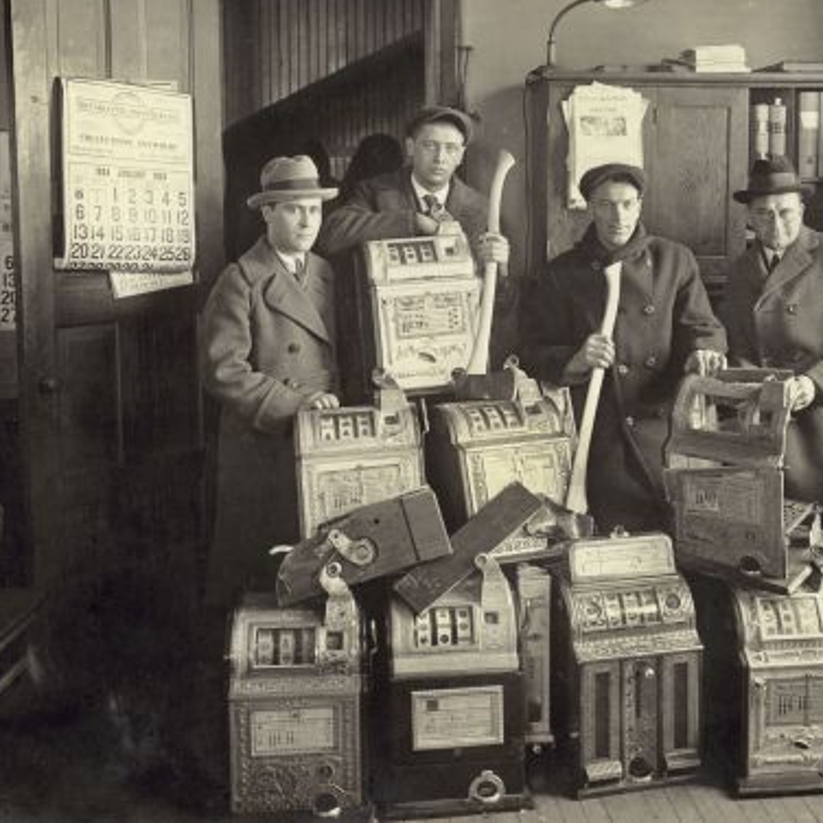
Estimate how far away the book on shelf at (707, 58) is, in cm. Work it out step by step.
Edge pixels: (665, 60), (748, 60)
True size: about 33.4 cm
Apparent size = 748 - 665 = 83 px
Focal length: about 1170 px
Depth = focal length * true size / apparent size = 1170 * 33.4 / 83 = 470.8 cm
